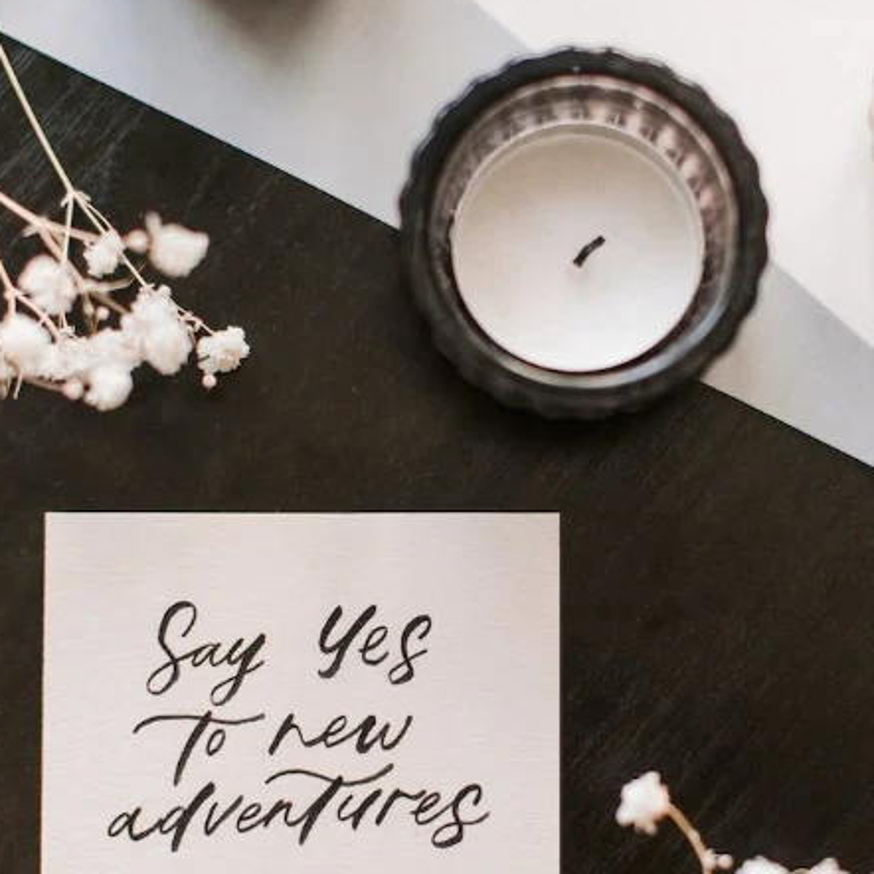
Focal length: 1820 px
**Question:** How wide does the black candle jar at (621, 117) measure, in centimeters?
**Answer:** I'd estimate 5.8 cm.

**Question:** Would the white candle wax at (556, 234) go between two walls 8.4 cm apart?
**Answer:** Yes.

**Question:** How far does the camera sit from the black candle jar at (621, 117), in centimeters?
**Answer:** I'd say 30.2 cm.

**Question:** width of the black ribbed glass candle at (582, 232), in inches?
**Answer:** Probably around 2.4 in.

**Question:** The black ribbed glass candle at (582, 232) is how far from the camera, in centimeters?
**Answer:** I'd say 30.5 cm.

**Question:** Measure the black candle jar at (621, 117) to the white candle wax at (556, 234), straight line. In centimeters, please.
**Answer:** 2.2 cm or so.

